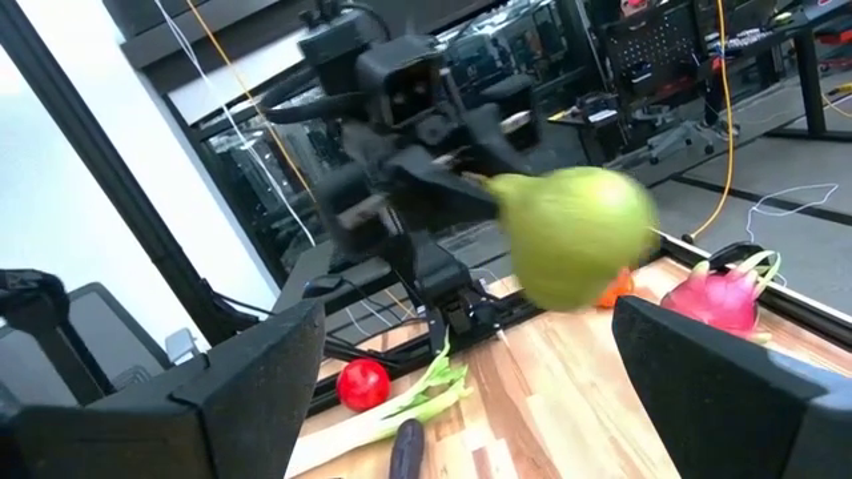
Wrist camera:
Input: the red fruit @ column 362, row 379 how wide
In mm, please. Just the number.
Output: 81
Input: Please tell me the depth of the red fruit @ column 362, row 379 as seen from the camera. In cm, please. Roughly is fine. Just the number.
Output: 66
